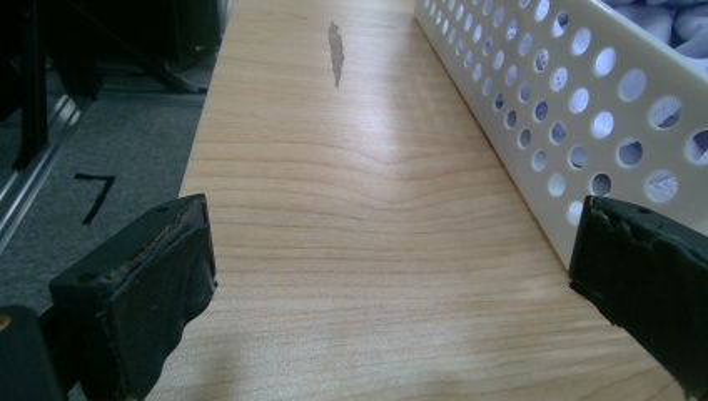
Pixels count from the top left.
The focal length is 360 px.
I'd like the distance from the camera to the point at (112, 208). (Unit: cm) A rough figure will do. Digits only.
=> 89
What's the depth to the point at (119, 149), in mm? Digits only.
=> 1015
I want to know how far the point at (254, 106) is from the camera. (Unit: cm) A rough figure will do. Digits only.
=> 19
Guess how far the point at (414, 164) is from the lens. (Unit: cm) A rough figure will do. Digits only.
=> 18
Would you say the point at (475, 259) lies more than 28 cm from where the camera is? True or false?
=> False
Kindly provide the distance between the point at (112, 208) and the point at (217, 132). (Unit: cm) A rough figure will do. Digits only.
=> 89
